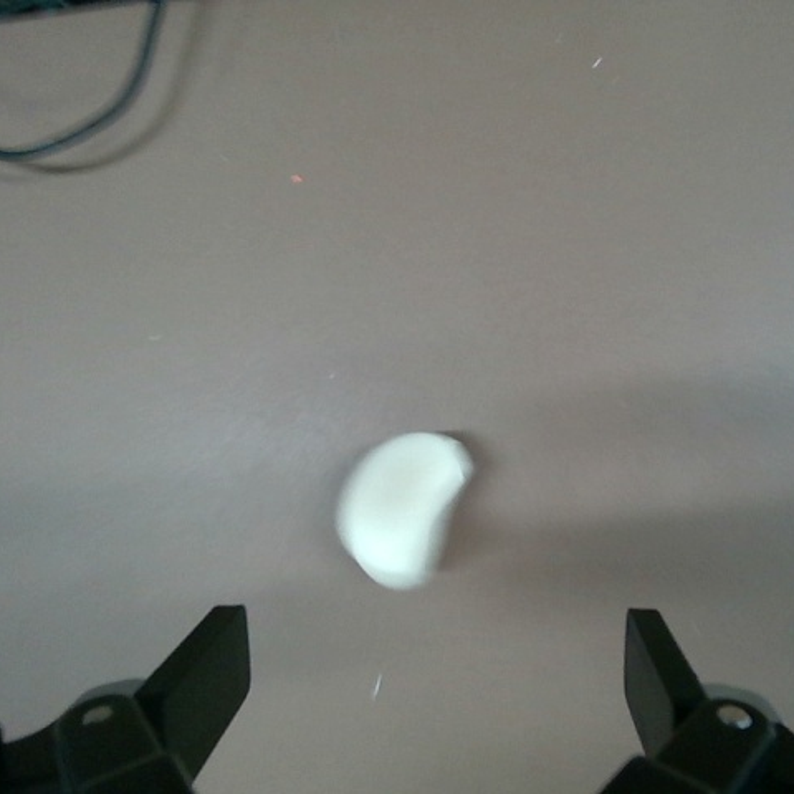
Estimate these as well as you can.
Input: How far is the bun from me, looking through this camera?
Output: Roughly 29.4 centimetres
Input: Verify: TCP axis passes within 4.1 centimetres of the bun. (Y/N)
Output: Y
